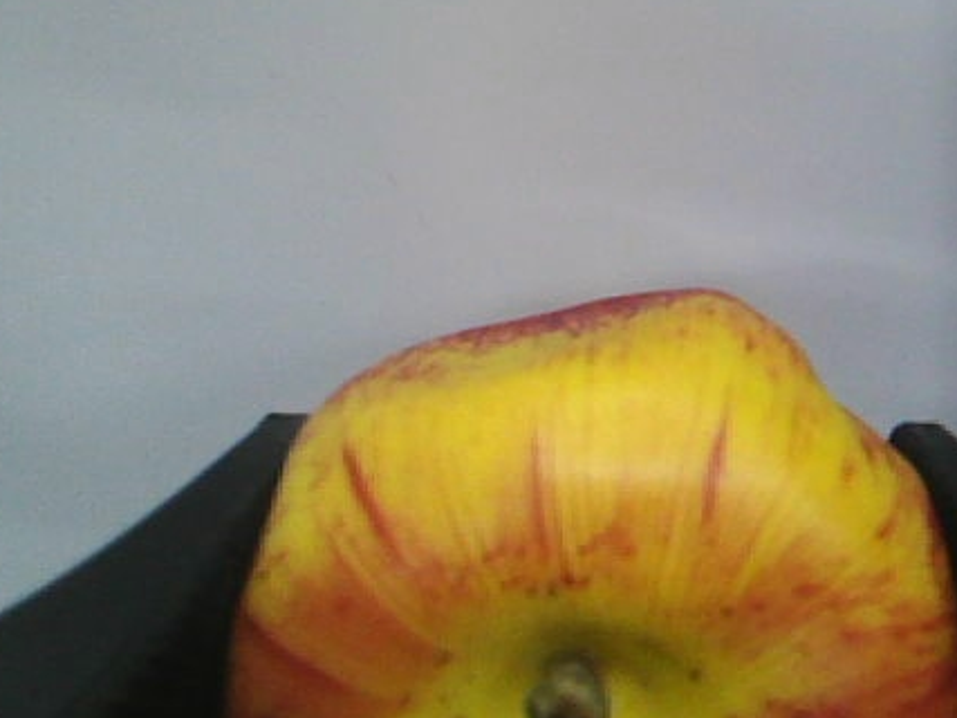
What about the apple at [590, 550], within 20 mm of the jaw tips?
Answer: no
